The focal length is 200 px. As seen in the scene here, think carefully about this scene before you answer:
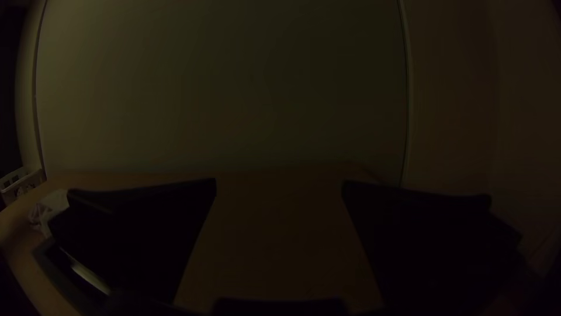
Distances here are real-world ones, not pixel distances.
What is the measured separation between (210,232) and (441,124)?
0.883 m

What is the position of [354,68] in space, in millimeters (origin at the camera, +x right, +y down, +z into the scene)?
(236, -206, 578)

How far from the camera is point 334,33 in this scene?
55.5cm

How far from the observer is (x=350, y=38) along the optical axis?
1.844 ft

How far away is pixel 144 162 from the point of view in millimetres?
560

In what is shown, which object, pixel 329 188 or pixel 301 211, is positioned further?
pixel 329 188

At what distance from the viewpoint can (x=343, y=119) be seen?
0.601 metres

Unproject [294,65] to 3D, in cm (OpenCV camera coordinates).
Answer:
(4.3, -19.8, 56.0)

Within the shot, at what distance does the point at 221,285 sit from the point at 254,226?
0.128 m

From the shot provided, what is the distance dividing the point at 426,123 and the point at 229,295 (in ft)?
2.667

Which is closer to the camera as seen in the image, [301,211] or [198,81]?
[301,211]

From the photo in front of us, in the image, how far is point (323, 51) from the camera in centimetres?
56.1

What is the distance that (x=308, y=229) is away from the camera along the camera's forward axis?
0.941ft

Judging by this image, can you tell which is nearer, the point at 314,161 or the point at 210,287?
the point at 210,287

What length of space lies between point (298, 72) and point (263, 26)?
0.178 metres

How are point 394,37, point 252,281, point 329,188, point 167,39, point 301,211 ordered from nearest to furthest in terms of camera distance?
point 252,281, point 301,211, point 329,188, point 167,39, point 394,37

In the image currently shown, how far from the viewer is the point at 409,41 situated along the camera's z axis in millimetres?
570

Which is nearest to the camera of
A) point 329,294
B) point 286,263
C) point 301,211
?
point 329,294

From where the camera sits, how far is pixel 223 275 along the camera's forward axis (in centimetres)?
19.6

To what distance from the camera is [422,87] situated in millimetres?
600

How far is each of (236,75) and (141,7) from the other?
0.458 m

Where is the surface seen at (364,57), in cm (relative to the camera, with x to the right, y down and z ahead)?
(27.4, -24.8, 57.6)

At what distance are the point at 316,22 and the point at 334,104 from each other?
0.263 metres
